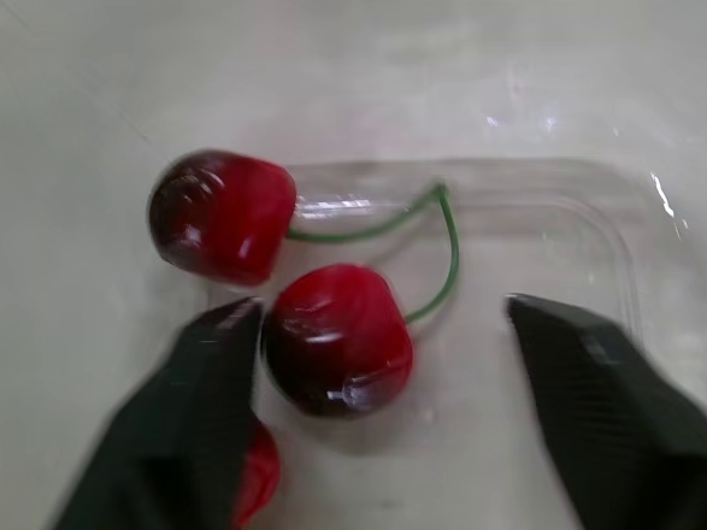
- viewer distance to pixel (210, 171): 9.4 centimeters
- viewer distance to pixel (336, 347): 8.9 centimeters
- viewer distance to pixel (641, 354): 7.2 centimeters
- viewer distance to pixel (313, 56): 12.7 centimeters
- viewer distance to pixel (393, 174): 11.7 centimeters
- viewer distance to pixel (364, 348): 9.0 centimeters
